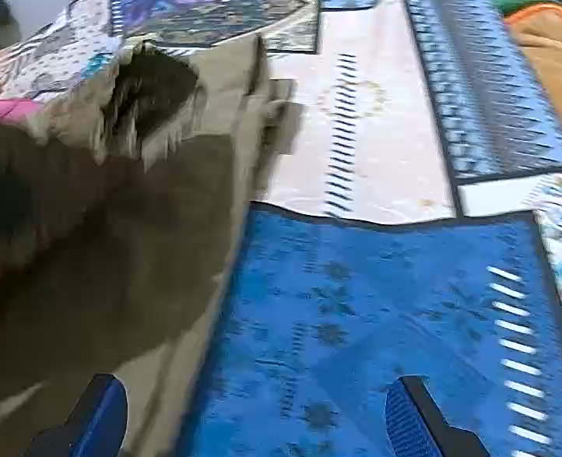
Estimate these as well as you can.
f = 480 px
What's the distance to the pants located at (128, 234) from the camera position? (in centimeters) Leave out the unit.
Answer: 20.9
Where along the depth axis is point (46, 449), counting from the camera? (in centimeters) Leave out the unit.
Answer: 7.6
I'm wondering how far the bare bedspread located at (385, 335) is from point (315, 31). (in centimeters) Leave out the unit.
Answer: 33.7
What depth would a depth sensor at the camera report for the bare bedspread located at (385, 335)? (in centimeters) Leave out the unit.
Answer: 19.2
